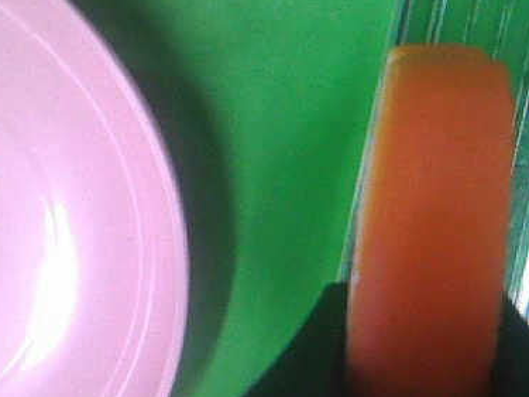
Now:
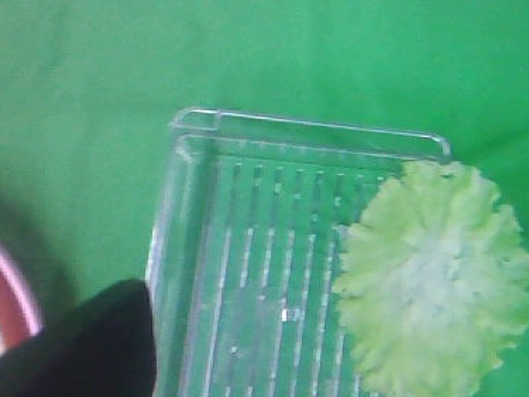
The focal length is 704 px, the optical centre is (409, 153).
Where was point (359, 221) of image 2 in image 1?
out of view
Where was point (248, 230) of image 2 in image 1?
hidden
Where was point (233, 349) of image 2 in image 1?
hidden
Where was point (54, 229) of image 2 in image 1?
[190, 34]
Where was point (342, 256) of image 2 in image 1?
out of view
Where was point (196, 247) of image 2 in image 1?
hidden
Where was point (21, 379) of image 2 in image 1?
on the gripper
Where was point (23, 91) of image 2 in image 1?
out of view
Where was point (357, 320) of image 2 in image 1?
out of view
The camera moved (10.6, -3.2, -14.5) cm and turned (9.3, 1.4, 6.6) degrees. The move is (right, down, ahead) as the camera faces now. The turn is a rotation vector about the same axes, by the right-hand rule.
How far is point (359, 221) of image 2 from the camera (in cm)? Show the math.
Same point in image 1: out of view, so can't triangulate
Depth by eye ≈ 38.4 cm
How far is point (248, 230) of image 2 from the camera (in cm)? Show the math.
Same point in image 1: hidden, so can't triangulate
Depth by eye ≈ 37.4 cm
